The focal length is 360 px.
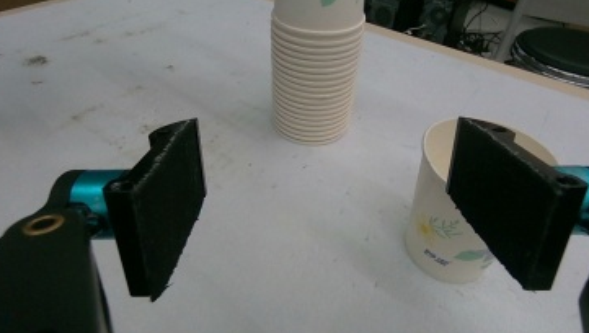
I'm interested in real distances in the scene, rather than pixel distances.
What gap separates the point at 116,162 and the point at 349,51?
20.5cm

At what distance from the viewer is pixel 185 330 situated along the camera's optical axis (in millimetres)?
194

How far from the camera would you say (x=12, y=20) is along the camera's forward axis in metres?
0.49

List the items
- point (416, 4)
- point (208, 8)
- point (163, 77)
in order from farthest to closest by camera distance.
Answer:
point (416, 4) > point (208, 8) > point (163, 77)

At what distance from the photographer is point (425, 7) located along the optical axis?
160.4 centimetres

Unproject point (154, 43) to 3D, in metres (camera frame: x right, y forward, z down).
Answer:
(-0.179, 0.451, -0.158)

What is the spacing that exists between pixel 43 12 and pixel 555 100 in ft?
2.24

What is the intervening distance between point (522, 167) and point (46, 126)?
1.212 ft

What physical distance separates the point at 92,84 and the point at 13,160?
121 millimetres

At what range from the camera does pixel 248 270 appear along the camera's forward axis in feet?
0.72

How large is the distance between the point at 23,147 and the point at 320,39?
0.864 ft

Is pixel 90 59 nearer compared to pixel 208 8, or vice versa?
pixel 90 59

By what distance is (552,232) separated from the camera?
71 mm

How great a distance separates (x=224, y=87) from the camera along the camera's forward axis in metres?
0.38

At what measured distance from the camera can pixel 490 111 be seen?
353 millimetres

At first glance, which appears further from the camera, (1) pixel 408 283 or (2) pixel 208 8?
(2) pixel 208 8

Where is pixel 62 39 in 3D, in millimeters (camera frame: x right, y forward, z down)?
(-297, 452, -162)

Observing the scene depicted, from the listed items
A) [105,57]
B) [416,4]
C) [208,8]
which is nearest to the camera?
[105,57]

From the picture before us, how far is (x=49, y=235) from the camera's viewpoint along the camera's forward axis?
64mm

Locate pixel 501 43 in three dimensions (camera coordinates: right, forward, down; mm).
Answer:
(966, 1621, -575)

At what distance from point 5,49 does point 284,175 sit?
1.316ft

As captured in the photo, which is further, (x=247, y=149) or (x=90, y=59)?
(x=90, y=59)

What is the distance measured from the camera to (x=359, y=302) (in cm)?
20.7
